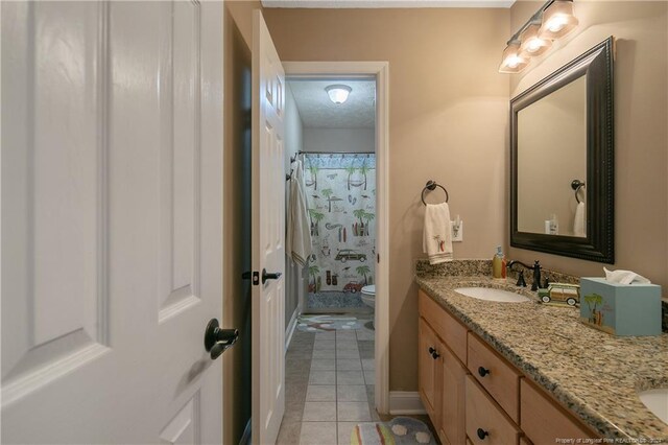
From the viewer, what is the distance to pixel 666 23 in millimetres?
1046

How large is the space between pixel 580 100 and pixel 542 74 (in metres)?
0.36

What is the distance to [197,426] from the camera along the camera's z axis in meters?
0.64

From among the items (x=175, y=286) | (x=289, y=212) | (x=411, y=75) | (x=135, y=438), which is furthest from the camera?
(x=289, y=212)

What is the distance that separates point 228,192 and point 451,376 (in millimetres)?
1268

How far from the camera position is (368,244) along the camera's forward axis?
13.1ft

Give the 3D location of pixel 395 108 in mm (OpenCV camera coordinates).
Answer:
(381, -714, 1929)

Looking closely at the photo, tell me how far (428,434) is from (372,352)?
40.9 inches

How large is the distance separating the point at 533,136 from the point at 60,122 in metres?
2.00

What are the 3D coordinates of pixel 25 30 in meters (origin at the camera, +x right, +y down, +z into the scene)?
(-0.30, -0.18, 0.30)

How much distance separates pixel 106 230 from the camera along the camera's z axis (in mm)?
399

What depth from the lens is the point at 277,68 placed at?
1.64m

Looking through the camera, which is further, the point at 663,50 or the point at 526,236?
the point at 526,236

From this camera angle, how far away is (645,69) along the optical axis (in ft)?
3.66

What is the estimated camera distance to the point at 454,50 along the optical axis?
1.93 m

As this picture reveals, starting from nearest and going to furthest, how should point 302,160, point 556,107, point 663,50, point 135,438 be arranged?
point 135,438, point 663,50, point 556,107, point 302,160

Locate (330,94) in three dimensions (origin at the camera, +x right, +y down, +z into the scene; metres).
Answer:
(-0.03, -1.19, 2.87)

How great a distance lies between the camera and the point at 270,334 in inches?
59.1

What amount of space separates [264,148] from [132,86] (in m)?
0.94

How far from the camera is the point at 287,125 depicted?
2.82m

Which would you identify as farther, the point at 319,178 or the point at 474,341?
the point at 319,178

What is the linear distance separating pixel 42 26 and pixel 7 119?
0.11m

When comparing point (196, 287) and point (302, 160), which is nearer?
point (196, 287)
